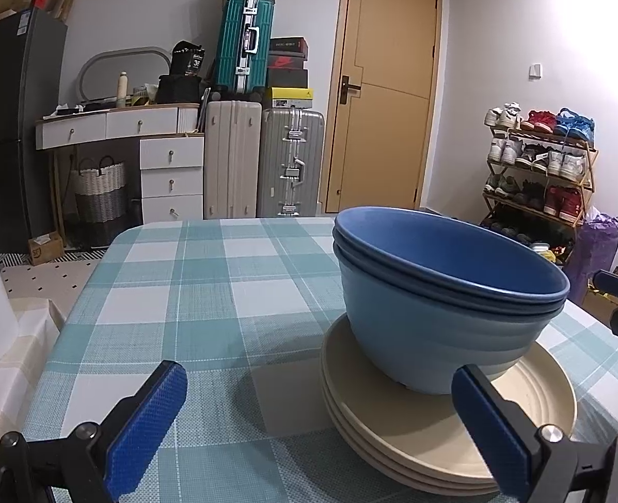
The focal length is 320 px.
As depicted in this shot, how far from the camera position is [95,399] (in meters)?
0.214

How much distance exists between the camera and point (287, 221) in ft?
2.437

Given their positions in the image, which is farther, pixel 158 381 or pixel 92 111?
pixel 92 111

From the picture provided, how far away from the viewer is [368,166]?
2927 millimetres

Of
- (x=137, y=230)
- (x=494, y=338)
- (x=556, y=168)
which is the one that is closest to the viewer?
(x=494, y=338)

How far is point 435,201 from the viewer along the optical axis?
10.333 feet

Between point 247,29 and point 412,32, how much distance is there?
5.861ft

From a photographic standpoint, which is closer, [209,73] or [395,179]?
[209,73]

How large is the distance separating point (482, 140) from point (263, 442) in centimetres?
301.6

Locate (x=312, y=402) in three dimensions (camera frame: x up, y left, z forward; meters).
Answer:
(-0.132, -0.002, 0.254)

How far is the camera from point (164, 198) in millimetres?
1877

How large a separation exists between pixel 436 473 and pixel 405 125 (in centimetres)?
319.2

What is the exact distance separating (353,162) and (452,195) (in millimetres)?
1043

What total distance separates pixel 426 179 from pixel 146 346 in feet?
10.941

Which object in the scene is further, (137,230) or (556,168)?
(556,168)

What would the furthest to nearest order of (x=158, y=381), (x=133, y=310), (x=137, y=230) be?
(x=137, y=230) → (x=133, y=310) → (x=158, y=381)

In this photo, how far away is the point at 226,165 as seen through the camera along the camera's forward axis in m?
1.931

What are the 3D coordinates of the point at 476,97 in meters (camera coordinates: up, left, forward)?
(1.497, -1.581, 2.460)

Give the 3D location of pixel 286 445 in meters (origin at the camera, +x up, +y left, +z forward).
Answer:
(-0.148, 0.018, 0.209)

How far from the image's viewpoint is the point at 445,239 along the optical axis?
0.311 meters

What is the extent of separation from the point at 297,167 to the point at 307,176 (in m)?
0.096

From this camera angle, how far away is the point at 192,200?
1945 millimetres

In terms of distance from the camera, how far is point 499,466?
59 mm
